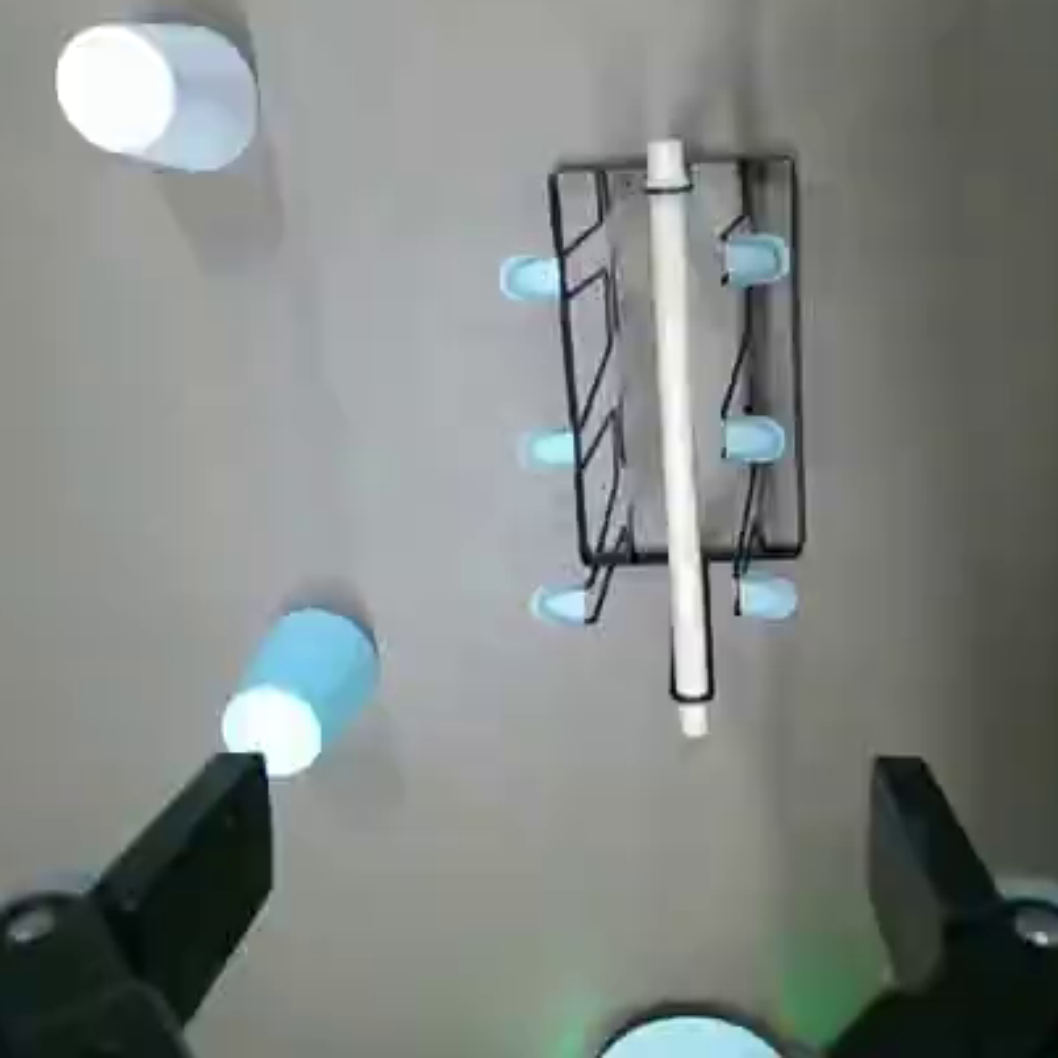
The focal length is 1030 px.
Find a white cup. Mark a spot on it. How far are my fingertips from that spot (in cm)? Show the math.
Where the fingertips would meet: pixel (577, 772), depth ≈ 15.6 cm
White cup: pixel (161, 96), depth ≈ 47.3 cm
Forward = object depth − fingertip depth = 47.3 − 15.6 = 31.7 cm
Right of the fingertips ≈ -21.0 cm
Down from the fingertips ≈ -21.1 cm
Distance = √(forward² + right² + down²) = √(31.7² + (-21.0)² + (-21.1)²) = 43.5 cm
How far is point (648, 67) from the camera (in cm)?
54.0
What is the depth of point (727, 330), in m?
0.574
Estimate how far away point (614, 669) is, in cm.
63.3
